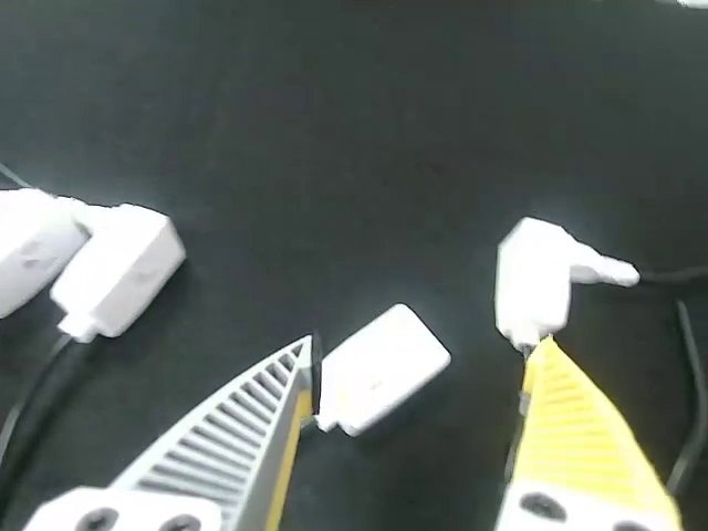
[request] I want to know how far the white outlet socket @ (382,371) is from the camera.
[reply] 196 mm.
[request] Which is nearer to us in this shot, the point at (690,115) or the point at (404,382)?
[reply] The point at (404,382).
[request] How far are the white outlet socket @ (382,371) and the point at (227,479) from each other?
[reply] 118 mm.
[request] Distance from camera to the point at (316,118) minus distance to the point at (227,479): what is it?
[reply] 204 mm.
